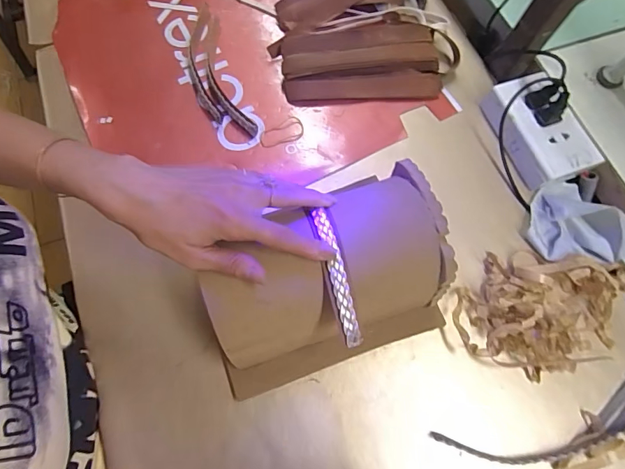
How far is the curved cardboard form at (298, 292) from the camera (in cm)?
37.0
